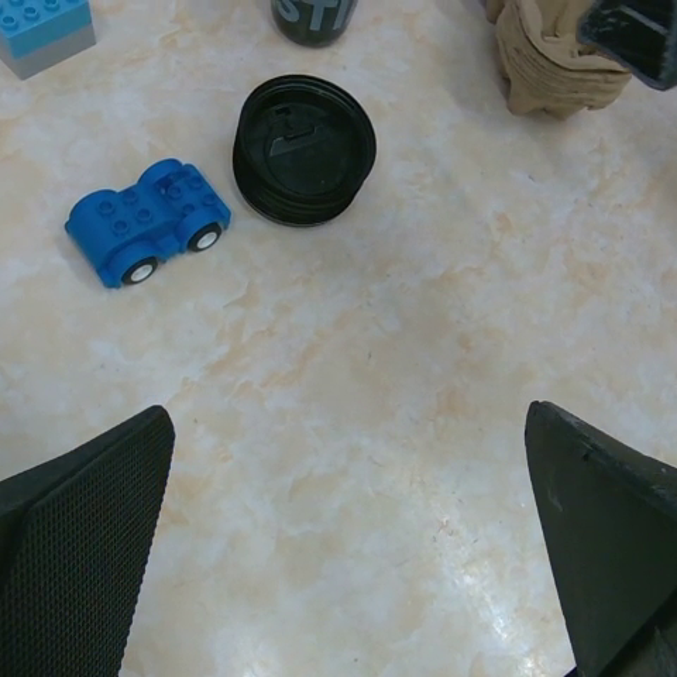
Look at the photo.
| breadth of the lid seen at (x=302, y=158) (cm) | 9.0 |
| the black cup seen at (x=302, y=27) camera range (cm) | 48.3 |
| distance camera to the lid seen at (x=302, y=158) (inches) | 16.1 |
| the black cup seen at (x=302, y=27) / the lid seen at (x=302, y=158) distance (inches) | 5.8 |
